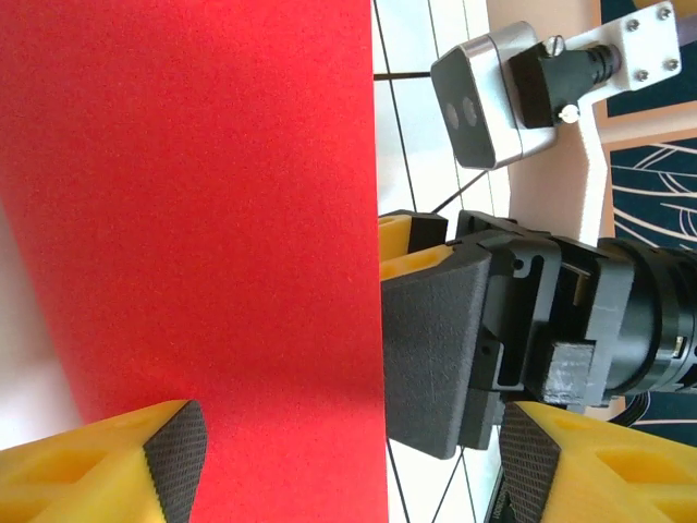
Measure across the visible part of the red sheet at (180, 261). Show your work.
Real size ~ 6.9 cm
Edge pixels: (27, 266), (376, 255)
Apparent size = sqrt((376 - 27)**2 + (266 - 255)**2) = 349 px
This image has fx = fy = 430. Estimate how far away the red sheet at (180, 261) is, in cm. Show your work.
Depth = focal length * real size / apparent size = 430 * 6.9 / 349 = 8.5 cm
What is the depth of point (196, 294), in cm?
8.7
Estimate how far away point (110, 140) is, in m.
0.08
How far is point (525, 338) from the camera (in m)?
0.12
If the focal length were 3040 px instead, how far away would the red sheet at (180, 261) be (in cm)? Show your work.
Depth = focal length * real size / apparent size = 3040 * 6.9 / 349 = 60.1 cm
